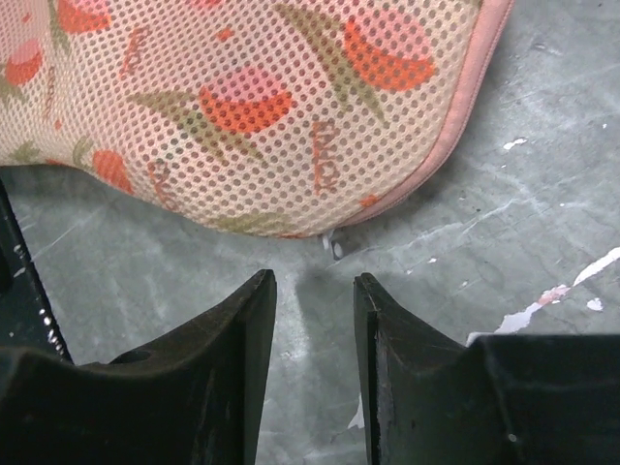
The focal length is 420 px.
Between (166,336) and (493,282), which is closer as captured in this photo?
(166,336)

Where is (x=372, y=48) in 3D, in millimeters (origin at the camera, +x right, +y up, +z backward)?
(18, 53, -121)

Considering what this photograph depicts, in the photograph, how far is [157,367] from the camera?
66mm

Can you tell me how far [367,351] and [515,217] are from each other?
0.071m

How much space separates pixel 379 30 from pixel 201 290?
12.1 cm

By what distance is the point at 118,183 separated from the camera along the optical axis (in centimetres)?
14.8

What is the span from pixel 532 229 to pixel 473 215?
0.020 meters

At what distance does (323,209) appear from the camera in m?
0.130

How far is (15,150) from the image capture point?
0.599 ft

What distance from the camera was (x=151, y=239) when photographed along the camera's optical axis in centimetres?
19.2

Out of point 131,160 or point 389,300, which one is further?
point 131,160

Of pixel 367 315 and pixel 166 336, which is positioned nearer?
pixel 166 336

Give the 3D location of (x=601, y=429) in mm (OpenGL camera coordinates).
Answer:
(21, -14, -29)

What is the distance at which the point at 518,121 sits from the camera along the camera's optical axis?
5.65 inches

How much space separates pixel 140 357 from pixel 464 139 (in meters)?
0.126

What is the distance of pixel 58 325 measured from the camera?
204mm

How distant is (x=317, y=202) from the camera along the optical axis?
12.9cm
